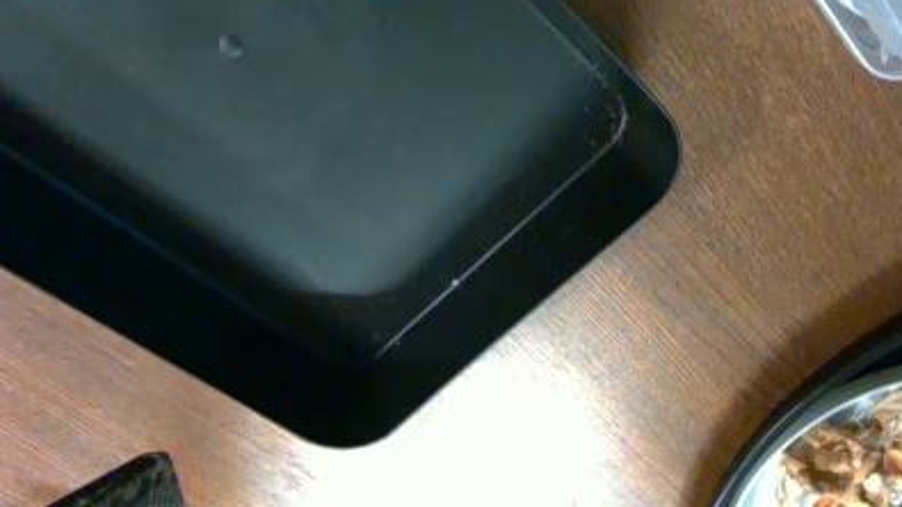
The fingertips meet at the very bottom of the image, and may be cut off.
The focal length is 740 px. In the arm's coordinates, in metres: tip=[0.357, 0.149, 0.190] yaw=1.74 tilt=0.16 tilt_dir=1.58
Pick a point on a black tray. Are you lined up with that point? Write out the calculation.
Black tray: pixel (215, 76)
Spot straight below the gripper: (466, 67)
Gap right in the image ≈ -0.089 m
Gap up in the image ≈ 0.000 m
Image right, in the arm's axes = (cos(yaw), sin(yaw)) = (cos(1.74), sin(1.74)) = (-0.168, 0.986)
Image up, in the arm's axes = (-sin(yaw), cos(yaw)) = (-0.986, -0.168)
Move = gap right × image right + gap up × image up = -0.089 × (-0.168, 0.986) + 0.000 × (-0.986, -0.168) = (0.015, -0.088) m
Goal = tip + move = (0.357, 0.149) + (0.015, -0.088) = (0.372, 0.061) m
Distance to move = √(0.015² + (-0.088)²) = 0.089 m
Lined up (within 0.02 m)? 0.089 ≥ 0.02, so no
